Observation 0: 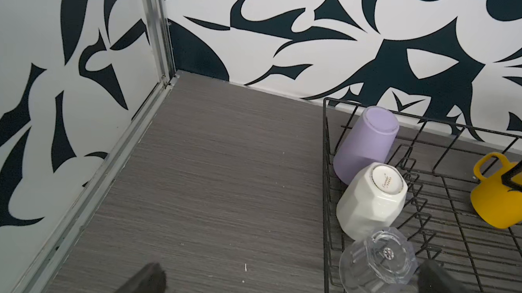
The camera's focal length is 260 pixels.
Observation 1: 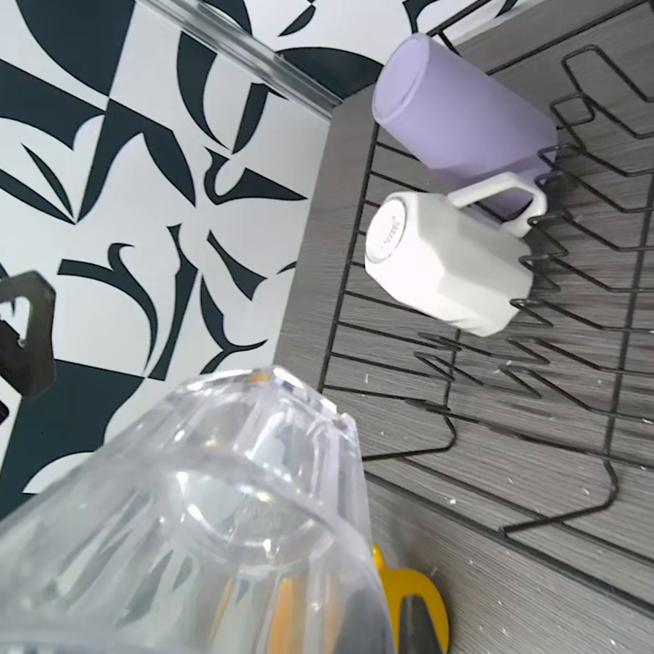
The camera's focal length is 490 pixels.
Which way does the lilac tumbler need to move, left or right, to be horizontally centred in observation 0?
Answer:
Left
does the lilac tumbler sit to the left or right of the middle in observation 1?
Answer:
Right
